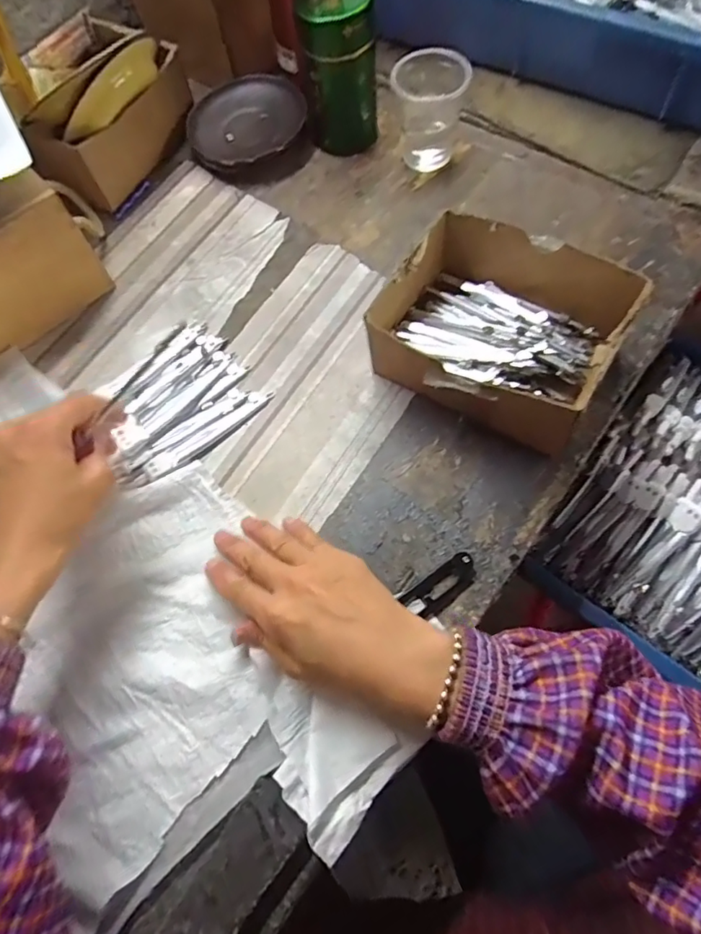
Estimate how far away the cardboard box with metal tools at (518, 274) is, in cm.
40.5
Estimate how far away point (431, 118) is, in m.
0.463
